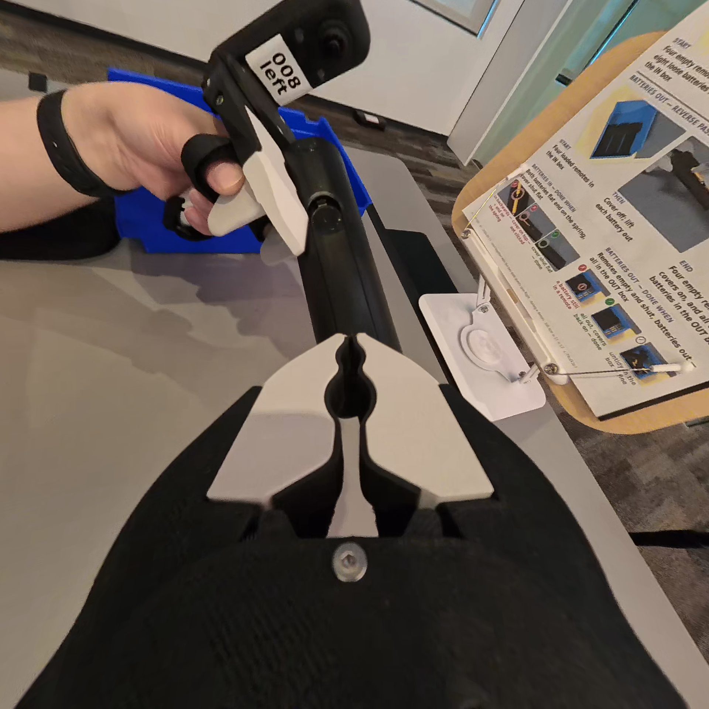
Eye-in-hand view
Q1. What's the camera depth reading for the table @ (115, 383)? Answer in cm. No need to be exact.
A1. 28 cm

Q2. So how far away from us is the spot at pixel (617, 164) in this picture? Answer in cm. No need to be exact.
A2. 28 cm

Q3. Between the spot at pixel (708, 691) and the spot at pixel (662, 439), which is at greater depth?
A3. the spot at pixel (662, 439)

